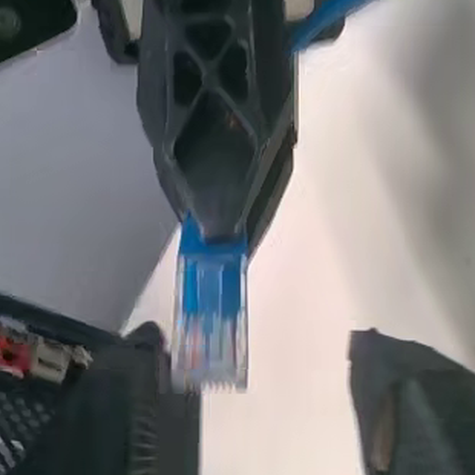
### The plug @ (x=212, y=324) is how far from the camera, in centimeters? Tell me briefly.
The estimated depth of the plug @ (x=212, y=324) from the camera is 8.9 cm.

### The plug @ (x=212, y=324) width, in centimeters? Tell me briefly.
The plug @ (x=212, y=324) has a width of 1.1 cm.

